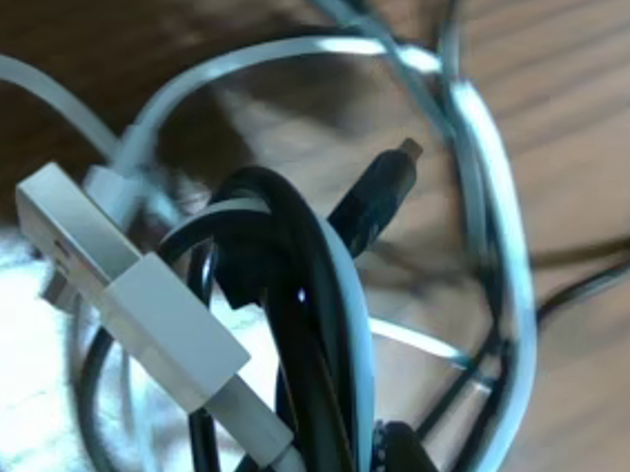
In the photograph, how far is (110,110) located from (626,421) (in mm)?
178

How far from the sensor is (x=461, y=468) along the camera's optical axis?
0.622 ft

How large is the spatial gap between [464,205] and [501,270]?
0.022 meters

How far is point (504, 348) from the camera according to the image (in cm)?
18.0

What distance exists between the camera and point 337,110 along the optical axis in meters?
0.136

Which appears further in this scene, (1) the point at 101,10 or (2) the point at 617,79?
(2) the point at 617,79

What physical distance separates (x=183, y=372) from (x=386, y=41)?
0.261 feet

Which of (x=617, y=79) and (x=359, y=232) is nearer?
(x=359, y=232)

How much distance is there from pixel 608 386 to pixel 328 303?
0.505 feet

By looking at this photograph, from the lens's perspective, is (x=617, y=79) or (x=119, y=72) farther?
(x=617, y=79)

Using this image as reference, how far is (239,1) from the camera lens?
12.0 centimetres

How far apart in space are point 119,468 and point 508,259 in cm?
9.6

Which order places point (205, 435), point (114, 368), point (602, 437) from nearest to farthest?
point (205, 435)
point (114, 368)
point (602, 437)

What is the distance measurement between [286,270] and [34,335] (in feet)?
0.203

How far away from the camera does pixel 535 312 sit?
7.09 inches

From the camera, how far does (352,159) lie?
14.1cm

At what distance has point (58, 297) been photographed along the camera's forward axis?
0.122 metres

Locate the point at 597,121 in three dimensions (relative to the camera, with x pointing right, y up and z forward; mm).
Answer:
(67, 27, 166)

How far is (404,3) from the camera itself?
134 mm

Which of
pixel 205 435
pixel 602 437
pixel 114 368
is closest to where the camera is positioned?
pixel 205 435

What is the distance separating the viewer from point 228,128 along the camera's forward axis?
12.8 centimetres

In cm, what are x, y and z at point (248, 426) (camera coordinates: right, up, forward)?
(-0.7, -2.1, 8.0)

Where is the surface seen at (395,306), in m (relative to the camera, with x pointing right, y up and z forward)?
(0.018, -0.015, 0.160)
